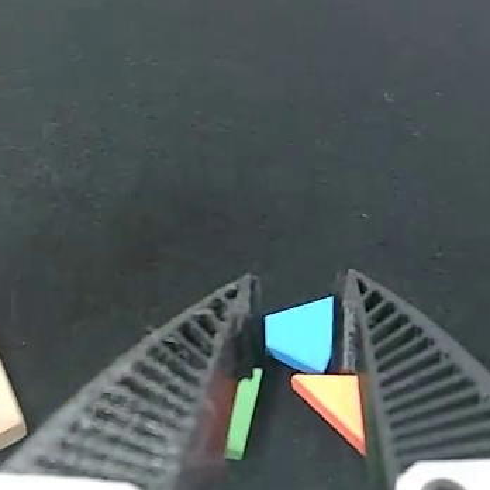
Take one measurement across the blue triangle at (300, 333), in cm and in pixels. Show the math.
Real span ≈ 2.2 cm
Edge pixels: (300, 304), (300, 371)
Span in the image = 371 − 304 = 67 px
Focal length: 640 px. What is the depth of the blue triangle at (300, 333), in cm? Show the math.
Depth = focal length × real span ÷ span in the image = 640 × 2.2 ÷ 67 = 21.0 cm
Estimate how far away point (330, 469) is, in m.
0.190
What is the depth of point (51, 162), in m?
0.276
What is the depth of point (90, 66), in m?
0.323
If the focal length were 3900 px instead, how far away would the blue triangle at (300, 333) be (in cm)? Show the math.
Depth = focal length × real span ÷ span in the image = 3900 × 2.2 ÷ 67 = 128.1 cm
